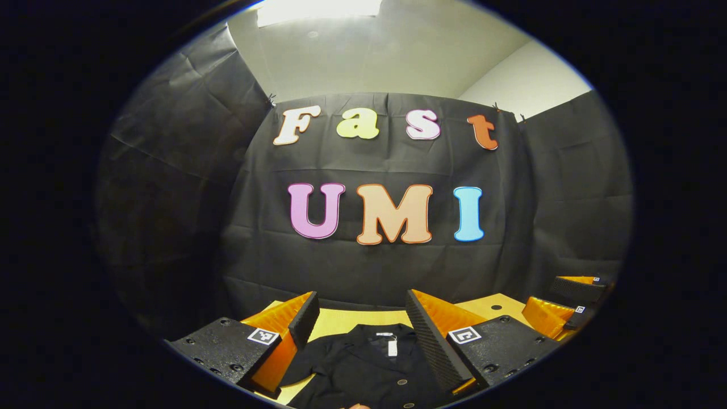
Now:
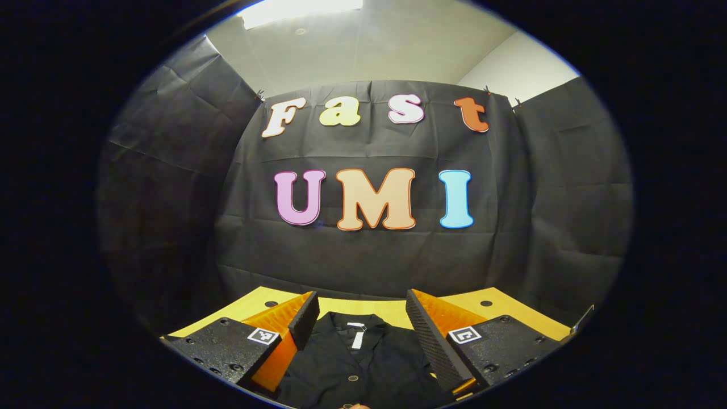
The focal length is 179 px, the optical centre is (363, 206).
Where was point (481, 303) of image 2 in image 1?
[492, 307]
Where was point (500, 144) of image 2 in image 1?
[507, 161]
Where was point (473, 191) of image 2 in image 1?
[484, 206]
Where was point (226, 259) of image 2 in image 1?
[233, 271]
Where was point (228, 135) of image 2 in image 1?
[237, 140]
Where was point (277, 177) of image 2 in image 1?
[291, 188]
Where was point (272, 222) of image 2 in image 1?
[284, 235]
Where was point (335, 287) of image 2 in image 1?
[352, 299]
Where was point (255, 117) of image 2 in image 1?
[266, 122]
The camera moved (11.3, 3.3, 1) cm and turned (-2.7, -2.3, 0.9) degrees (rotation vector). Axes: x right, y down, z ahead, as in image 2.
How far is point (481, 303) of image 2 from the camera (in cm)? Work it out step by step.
In image 1: (492, 307)
Lens distortion: too large to triangulate
Depth ≈ 48.1 cm
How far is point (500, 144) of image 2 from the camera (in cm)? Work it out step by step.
In image 1: (507, 161)
Lens distortion: too large to triangulate
Depth ≈ 63.6 cm
